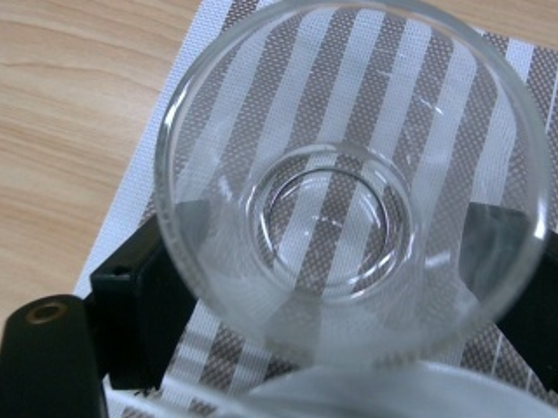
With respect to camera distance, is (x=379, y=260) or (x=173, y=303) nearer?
(x=173, y=303)

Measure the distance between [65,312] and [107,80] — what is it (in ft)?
0.452

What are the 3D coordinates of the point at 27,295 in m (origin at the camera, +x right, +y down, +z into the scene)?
(-0.101, 0.035, 0.156)

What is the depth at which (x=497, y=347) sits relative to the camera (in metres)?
0.138

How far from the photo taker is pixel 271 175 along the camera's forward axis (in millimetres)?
142

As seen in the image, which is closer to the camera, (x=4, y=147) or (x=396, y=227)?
(x=396, y=227)

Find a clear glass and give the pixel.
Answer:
(351, 175)

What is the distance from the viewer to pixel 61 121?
17.1 cm

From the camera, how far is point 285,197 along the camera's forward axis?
0.494 ft

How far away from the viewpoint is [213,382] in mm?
143

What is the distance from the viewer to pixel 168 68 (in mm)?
173

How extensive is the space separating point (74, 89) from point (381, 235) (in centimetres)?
14.9

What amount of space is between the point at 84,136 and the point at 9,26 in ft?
0.228

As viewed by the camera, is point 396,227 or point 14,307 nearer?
point 396,227

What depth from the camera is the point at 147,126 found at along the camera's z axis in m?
0.167

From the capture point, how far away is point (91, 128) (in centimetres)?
16.9

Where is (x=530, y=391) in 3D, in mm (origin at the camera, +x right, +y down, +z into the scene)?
(93, 67, 135)
